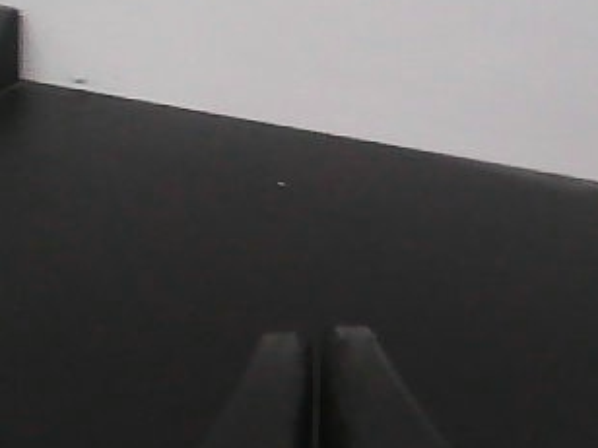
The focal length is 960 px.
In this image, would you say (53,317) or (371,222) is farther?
(371,222)

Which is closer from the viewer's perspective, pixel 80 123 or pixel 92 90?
pixel 80 123

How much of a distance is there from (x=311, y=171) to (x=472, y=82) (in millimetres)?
168

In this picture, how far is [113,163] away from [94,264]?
15.5cm

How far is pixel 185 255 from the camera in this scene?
0.65 m

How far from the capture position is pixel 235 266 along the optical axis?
64.7 centimetres

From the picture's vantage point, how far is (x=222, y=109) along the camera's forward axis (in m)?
0.89

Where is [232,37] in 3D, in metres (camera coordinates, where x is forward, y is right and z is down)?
(0.856, -0.060, -0.168)

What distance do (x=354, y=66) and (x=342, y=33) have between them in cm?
3.2

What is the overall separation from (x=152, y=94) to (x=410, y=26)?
25.0 cm

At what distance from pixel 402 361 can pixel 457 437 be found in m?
0.07

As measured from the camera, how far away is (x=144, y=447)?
48.3cm

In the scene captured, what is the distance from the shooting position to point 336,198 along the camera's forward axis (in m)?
0.76

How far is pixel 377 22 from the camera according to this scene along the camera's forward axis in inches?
32.47

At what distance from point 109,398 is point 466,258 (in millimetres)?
291

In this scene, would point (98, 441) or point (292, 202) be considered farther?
point (292, 202)

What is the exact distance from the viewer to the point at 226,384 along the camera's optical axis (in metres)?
0.54

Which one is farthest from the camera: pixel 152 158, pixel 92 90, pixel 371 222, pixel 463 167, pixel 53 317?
pixel 92 90

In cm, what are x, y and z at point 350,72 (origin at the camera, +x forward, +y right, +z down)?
(85.0, 4.6, -13.5)

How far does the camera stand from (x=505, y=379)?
570 millimetres

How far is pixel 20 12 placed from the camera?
88.4cm

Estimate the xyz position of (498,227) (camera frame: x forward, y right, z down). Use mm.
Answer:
(741, 153, 3)

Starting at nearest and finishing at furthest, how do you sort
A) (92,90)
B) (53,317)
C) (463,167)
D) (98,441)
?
(98,441) → (53,317) → (463,167) → (92,90)
